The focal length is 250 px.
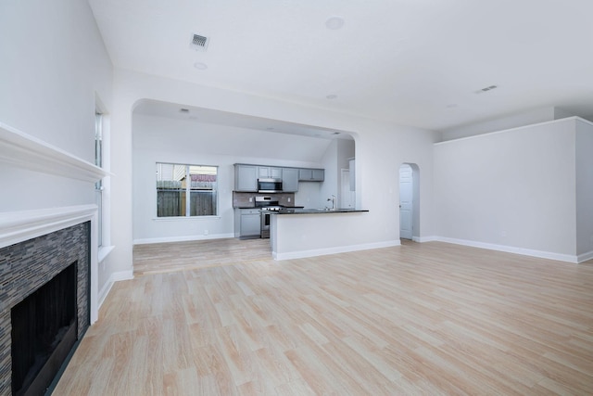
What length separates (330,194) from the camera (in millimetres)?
8320

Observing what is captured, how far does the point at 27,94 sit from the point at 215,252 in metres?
4.43

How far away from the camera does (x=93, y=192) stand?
2.48 m

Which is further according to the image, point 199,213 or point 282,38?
point 199,213

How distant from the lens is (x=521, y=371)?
5.49 feet

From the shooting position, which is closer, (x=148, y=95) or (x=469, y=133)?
(x=148, y=95)

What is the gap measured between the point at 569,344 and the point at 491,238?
4.31 metres

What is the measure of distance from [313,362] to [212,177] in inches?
253

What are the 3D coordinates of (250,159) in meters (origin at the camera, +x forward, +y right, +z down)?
(7.75, -1.40, -1.19)

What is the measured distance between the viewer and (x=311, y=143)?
310 inches

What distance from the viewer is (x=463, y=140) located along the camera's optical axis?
6.14 metres

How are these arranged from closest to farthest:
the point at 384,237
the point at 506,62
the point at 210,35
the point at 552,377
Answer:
the point at 552,377 → the point at 210,35 → the point at 506,62 → the point at 384,237

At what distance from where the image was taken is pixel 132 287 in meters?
3.23

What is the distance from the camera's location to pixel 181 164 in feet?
22.9

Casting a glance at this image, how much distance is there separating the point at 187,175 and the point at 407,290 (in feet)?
20.2

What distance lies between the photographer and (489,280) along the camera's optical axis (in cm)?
353

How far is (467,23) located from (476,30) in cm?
20

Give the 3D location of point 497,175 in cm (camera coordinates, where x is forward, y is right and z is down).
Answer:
(555, 439, -49)

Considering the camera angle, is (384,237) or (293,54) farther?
(384,237)

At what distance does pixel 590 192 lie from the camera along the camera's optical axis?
192 inches

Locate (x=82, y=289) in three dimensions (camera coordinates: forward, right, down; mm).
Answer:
(2117, -1790, 766)

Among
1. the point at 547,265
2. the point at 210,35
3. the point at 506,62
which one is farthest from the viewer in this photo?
the point at 547,265

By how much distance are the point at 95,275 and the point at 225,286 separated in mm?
1411
